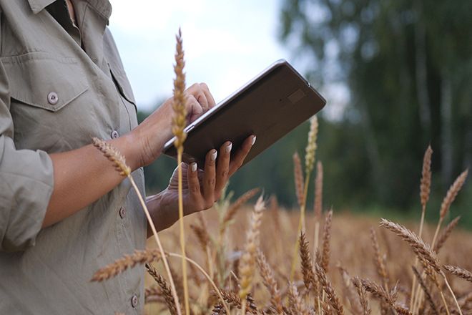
Measured end to end, the tablet near x=252, y=115 is approximately 8.6 in.
Straight-line distance, the tablet near x=252, y=115 to the wheat stalk near x=424, y=201: 13.3 in.
Between the tablet near x=252, y=115 and the wheat stalk near x=424, y=201, the one more in the foreground is the tablet.
